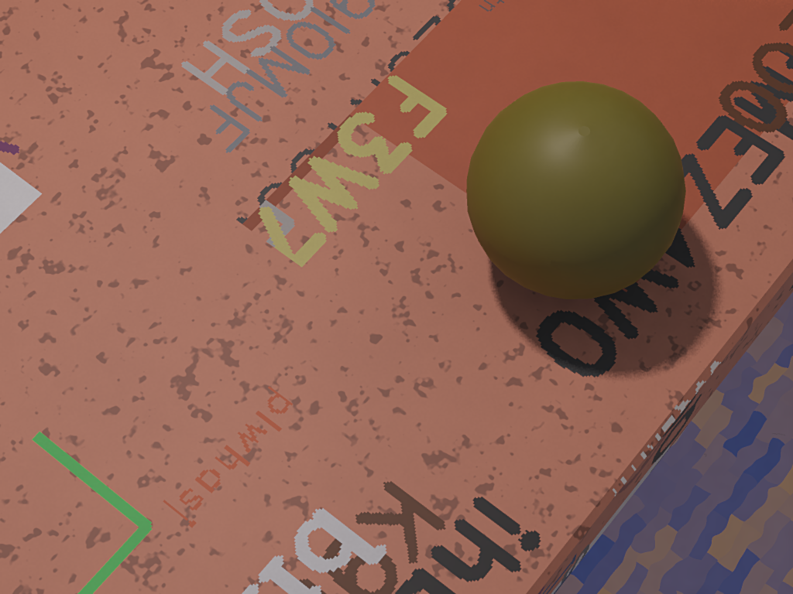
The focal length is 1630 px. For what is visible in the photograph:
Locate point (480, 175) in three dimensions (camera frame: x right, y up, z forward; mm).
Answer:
(21, 31, 412)

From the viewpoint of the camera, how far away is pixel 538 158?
0.400m

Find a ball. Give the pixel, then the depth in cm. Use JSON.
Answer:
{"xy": [575, 190], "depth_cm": 39.7}

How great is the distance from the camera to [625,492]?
43.0cm

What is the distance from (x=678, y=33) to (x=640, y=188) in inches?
3.94

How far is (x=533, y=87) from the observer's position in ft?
1.556

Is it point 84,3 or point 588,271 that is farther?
point 84,3

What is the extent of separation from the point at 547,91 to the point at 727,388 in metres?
0.816

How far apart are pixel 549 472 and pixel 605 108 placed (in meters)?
0.094

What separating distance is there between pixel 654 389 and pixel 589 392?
17 millimetres

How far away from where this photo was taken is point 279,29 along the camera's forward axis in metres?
0.485

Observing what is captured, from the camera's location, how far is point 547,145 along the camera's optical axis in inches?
15.74

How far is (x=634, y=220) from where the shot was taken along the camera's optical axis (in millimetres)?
401

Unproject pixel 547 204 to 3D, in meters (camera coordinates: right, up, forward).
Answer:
(0.037, 0.023, 0.398)

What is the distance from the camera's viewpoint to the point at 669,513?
1151 millimetres

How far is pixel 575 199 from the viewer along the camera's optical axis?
1.302ft

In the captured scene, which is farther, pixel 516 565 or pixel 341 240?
pixel 341 240
